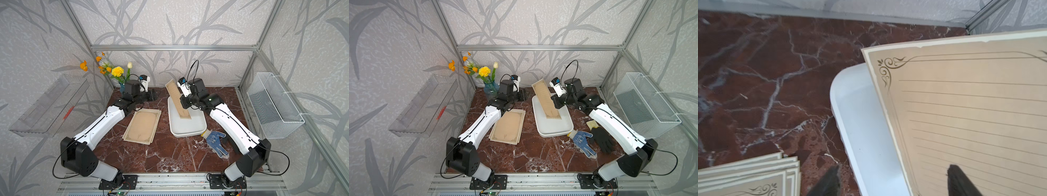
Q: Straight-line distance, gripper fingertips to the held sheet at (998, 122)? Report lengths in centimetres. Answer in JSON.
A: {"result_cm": 9.5}
